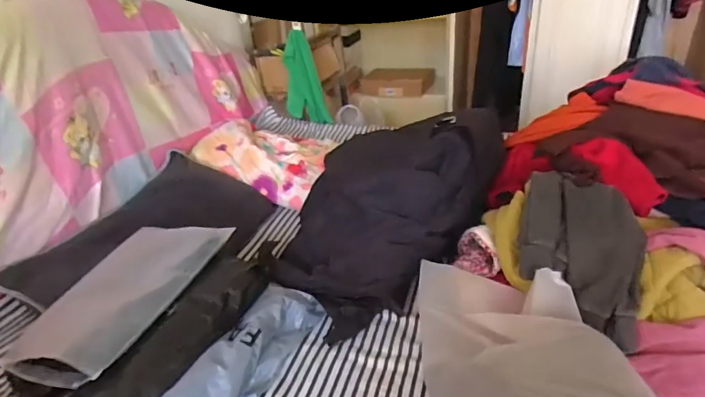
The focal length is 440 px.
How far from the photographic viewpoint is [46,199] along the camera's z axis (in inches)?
40.33

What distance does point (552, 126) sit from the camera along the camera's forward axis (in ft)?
3.589

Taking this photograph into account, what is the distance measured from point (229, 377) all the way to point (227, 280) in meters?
0.174

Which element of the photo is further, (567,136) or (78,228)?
(78,228)

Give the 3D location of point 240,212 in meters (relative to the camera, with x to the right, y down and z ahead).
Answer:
(-0.327, 0.041, 1.281)

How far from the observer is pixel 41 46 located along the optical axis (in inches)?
38.40

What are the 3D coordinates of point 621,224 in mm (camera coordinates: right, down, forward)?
(440, 43, 717)

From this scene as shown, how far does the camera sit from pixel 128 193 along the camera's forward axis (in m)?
1.263

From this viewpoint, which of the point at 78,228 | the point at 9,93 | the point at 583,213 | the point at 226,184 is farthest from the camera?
the point at 226,184

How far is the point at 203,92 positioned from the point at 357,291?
952mm

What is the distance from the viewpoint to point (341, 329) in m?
0.893

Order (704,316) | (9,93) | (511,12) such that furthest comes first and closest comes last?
(511,12) → (9,93) → (704,316)

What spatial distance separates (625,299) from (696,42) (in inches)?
67.81

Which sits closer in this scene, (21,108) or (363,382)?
(363,382)

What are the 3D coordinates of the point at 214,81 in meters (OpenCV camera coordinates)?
(-0.477, -0.403, 1.513)

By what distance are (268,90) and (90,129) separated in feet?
2.807

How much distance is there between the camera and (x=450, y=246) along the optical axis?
891 mm

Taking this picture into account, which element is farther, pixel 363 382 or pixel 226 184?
pixel 226 184

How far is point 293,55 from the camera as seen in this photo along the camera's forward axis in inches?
64.21

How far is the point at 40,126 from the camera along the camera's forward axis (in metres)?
0.989

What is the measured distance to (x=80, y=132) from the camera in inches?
42.72

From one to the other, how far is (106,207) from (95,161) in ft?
0.509

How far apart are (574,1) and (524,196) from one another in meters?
1.312
